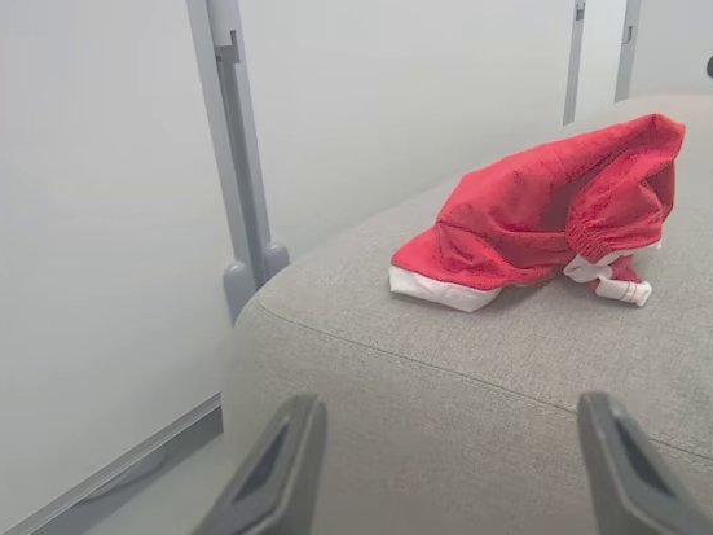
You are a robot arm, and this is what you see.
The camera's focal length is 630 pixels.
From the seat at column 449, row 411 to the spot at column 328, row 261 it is 20.0 cm.
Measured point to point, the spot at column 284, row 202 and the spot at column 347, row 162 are 14.0 cm apart.
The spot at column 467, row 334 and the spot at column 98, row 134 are 45.4 cm apart.
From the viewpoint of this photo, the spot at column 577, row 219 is 41.8 cm away.
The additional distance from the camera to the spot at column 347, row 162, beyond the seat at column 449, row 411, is 60.2 cm.
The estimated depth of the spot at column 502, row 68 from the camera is 128.6 cm.
